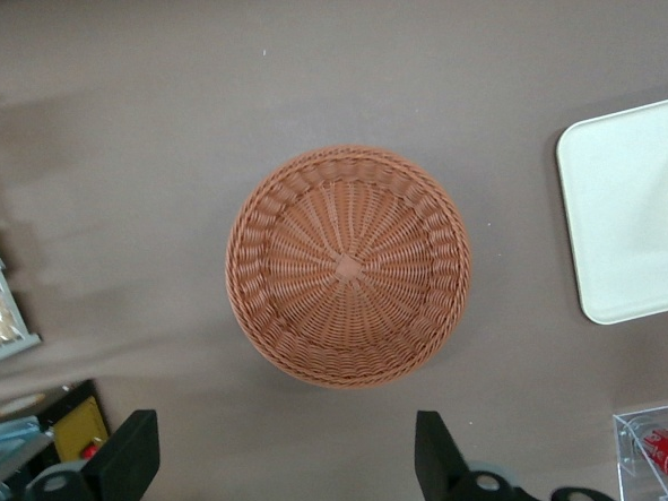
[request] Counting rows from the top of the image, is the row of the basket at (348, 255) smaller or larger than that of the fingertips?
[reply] The row number is smaller for the basket at (348, 255).
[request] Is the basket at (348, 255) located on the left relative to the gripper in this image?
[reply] no
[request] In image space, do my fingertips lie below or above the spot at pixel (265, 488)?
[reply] In the 2D image, the fingertips are above the spot at pixel (265, 488).
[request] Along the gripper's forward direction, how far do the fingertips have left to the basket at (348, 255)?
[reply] I'd say 41.1 centimetres.
